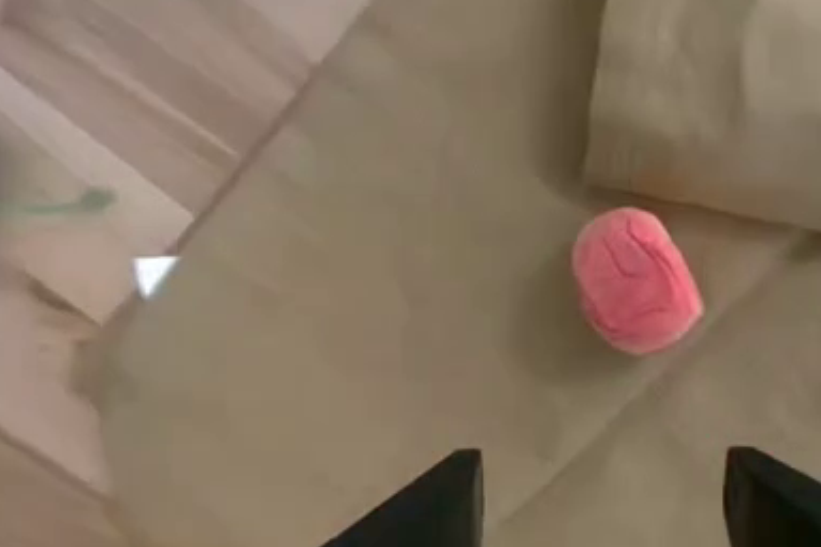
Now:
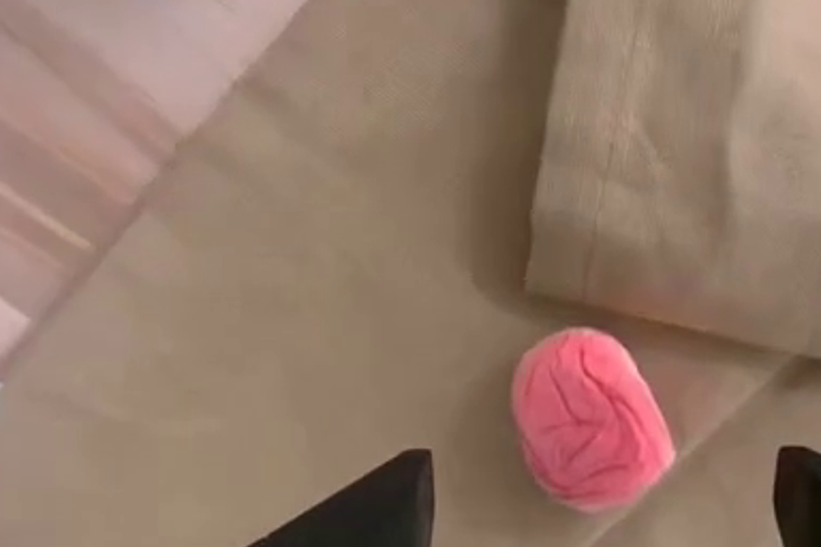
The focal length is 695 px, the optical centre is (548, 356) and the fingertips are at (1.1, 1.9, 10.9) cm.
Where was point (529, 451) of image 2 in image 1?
[588, 304]
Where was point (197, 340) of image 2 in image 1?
[327, 225]
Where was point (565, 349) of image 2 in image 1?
[615, 225]
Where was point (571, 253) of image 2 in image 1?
[620, 148]
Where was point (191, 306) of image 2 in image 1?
[322, 197]
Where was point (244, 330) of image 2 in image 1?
[363, 216]
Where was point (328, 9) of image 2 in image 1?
out of view
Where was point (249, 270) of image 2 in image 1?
[367, 167]
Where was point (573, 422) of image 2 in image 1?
[624, 285]
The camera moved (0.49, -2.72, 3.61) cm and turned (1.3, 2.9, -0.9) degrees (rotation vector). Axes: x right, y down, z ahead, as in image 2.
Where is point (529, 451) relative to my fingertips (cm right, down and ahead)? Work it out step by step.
In image 1: (588, 304)
Lens distortion: small
With the camera's turn undone = (588, 304) rotated by (-1.3, -2.9, 0.9) degrees = (553, 320)
Parallax in y = 320 - 451 = -131 px
Pixels from centre = 320 - 356 = -36 px
Depth = (focal length * move down - pixels from centre * move ahead) / parallax = (695 * (-2.72) - (-36) * 3.61) / (-131) = (-1890.4 - (-129.96)) / (-131) = -1760.44 / (-131) = 13.4 cm
Right of the camera = (x - centre x) * depth / focal length = (529 - 548) * 13.4 / 695 = -0.4 cm
Down from the camera = (y - centre y) * depth / focal length = (451 - 356) * 13.4 / 695 = 1.8 cm
From the fingertips = (right, down, depth) - fingertips = (-0.4, 1.8, 13.4) - (1.1, 1.9, 10.9) = (-1.5, -0.1, 2.5) cm
Between the fingers? no
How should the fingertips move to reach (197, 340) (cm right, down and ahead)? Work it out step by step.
In image 1: (327, 225)
Lens distortion: small
With the camera's turn undone = (327, 225) rotated by (-1.3, -2.9, 0.9) degrees = (291, 235)
Parallax in y = 235 - 340 = -105 px
Pixels from centre = 235 - 356 = -121 px
Depth = (focal length * move down - pixels from centre * move ahead) / parallax = (695 * (-2.72) - (-121) * 3.61) / (-105) = (-1890.4 - (-436.81)) / (-105) = -1453.59 / (-105) = 13.8 cm
Right of the camera = (x - centre x) * depth / focal length = (197 - 548) * 13.8 / 695 = -7.0 cm
Down from the camera = (y - centre y) * depth / focal length = (340 - 356) * 13.8 / 695 = -0.3 cm
From the fingertips = (right, down, depth) - fingertips = (-7.0, -0.3, 13.8) - (1.1, 1.9, 10.9) = (-8.1, -2.2, 2.9) cm
Between the fingers? no
